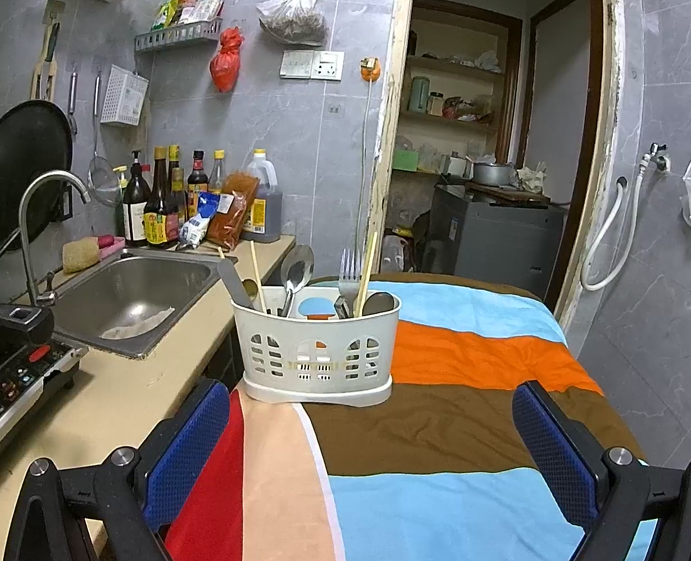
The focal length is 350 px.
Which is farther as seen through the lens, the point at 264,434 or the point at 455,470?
the point at 264,434

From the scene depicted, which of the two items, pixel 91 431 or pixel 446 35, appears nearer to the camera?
pixel 91 431

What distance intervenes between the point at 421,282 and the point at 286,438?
1.569 feet

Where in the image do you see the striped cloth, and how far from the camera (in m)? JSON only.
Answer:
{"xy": [433, 484], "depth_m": 0.286}

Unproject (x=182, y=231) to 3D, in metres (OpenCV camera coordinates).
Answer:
(-0.449, -0.134, 0.871)

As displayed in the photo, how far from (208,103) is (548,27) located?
73.24 inches

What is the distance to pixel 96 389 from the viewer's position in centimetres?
34.8

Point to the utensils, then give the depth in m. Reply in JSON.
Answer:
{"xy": [295, 275], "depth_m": 0.399}

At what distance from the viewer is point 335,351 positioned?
0.365 m

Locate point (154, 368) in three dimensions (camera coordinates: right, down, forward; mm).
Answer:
(-262, 118, 411)

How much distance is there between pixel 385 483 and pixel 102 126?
3.352 ft

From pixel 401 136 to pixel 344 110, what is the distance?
135.4cm

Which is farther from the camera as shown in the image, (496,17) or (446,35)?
(446,35)

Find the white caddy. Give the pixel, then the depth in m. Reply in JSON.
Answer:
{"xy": [316, 355], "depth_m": 0.367}

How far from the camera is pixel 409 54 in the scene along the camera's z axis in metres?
1.827

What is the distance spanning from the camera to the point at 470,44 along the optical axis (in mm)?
1823

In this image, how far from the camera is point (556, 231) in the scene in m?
1.322

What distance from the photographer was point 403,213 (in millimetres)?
2129

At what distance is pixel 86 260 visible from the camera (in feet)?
2.145

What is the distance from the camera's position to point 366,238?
1.012m
